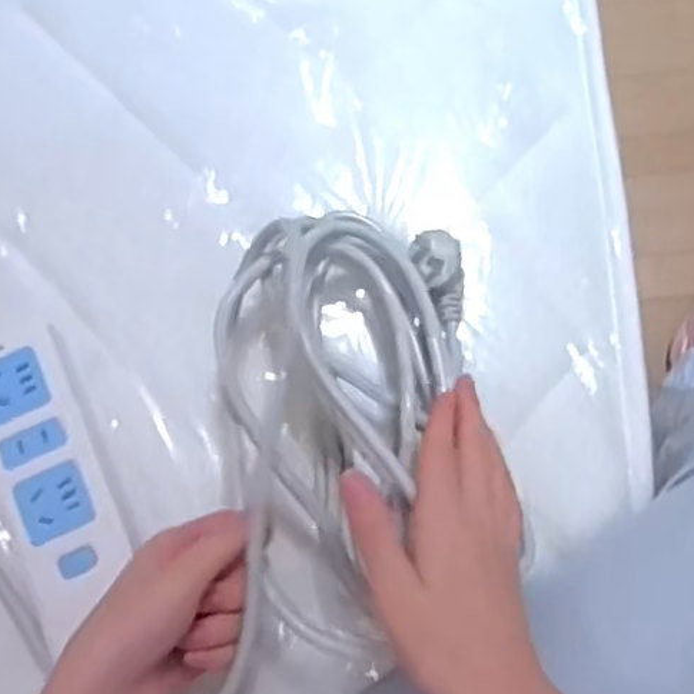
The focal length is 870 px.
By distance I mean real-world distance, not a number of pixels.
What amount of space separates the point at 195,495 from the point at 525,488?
18.1 cm

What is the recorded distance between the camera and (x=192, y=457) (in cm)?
48.4

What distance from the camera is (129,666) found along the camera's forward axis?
14.46 inches

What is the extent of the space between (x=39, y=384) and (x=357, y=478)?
186 mm

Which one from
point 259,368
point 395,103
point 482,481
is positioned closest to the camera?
point 482,481

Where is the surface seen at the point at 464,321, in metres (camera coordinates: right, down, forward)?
(0.068, -0.015, 0.501)

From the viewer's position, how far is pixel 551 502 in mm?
484

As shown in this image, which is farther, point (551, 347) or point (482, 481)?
point (551, 347)

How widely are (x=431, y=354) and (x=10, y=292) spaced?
0.799 ft

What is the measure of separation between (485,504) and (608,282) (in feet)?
0.61

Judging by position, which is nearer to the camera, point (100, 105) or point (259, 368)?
point (259, 368)

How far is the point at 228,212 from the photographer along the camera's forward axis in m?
0.51

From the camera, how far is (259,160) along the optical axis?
0.52m

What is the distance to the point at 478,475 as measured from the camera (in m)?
0.41

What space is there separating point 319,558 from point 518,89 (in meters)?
0.31

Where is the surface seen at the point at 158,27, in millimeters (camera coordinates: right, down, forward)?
(-117, -199, 544)

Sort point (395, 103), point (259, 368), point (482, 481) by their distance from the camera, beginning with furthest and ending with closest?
point (395, 103)
point (259, 368)
point (482, 481)

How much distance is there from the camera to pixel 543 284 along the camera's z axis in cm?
51.2

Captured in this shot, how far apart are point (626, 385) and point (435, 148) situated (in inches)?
7.21

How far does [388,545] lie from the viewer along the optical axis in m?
0.37

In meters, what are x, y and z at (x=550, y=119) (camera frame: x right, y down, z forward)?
(0.128, -0.143, 0.536)

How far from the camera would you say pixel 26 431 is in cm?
46.0
